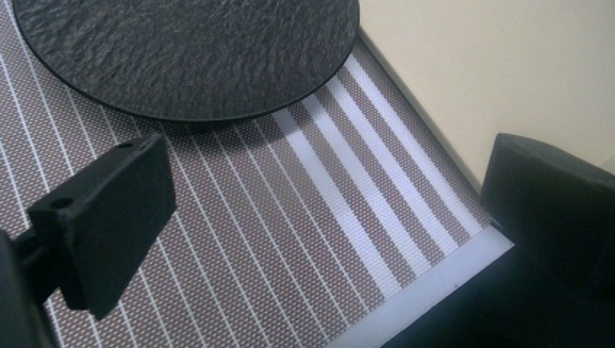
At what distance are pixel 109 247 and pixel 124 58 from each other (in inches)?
6.57

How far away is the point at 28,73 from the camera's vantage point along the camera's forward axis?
7.15 inches

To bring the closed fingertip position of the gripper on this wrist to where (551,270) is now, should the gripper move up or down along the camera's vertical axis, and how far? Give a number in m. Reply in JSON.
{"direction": "down", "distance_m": 0.027}

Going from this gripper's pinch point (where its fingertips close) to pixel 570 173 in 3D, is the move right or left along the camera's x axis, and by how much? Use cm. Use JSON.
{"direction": "right", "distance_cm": 5.2}

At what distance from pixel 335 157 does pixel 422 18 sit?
0.501ft

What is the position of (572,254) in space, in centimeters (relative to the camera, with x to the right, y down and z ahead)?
(5.8, 1.8, 6.9)

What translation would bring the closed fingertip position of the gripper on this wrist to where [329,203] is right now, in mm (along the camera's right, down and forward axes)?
(8, 22, 78)

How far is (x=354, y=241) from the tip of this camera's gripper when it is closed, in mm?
87

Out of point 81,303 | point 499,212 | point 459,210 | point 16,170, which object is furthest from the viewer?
point 459,210

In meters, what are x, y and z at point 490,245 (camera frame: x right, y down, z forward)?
(0.114, 0.044, 0.194)

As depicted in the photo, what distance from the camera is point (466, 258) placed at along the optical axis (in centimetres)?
18.8

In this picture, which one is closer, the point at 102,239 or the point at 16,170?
the point at 102,239

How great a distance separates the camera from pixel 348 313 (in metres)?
0.164

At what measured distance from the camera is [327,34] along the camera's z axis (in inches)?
8.52

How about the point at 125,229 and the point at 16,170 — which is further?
the point at 16,170

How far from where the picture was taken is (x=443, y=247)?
18.8cm

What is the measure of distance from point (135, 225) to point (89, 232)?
0.013 metres

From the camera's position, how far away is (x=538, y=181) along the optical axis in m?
0.074

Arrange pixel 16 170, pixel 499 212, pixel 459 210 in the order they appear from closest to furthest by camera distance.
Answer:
pixel 499 212 → pixel 16 170 → pixel 459 210

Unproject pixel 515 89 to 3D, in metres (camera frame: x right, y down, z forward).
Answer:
(0.163, -0.067, 0.245)

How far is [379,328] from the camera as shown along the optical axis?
0.538 ft

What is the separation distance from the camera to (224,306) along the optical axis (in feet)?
0.507

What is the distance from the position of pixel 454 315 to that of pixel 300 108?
153mm

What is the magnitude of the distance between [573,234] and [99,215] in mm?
98

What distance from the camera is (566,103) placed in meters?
0.250

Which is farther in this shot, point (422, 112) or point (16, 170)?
point (422, 112)

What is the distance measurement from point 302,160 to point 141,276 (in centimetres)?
10.6
